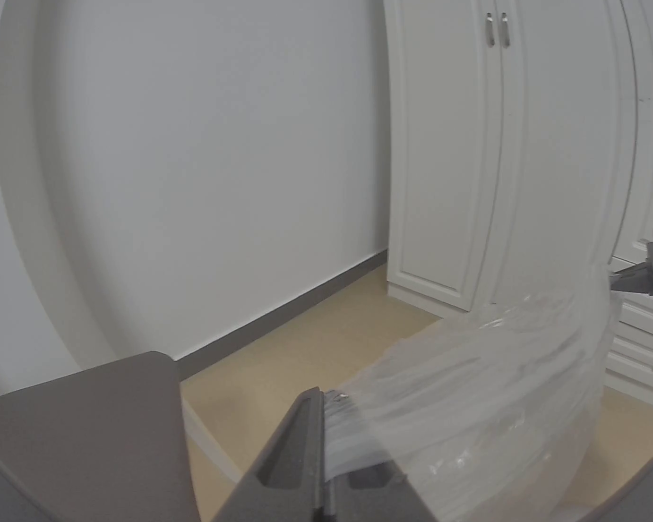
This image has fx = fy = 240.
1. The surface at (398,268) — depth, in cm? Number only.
105.7
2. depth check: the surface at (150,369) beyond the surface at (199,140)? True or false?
false
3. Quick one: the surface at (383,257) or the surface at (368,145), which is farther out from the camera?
surface at (383,257)
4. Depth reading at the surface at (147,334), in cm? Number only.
61.5
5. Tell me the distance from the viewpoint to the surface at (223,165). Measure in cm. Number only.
66.1
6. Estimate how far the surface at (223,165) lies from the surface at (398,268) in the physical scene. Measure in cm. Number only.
80.0
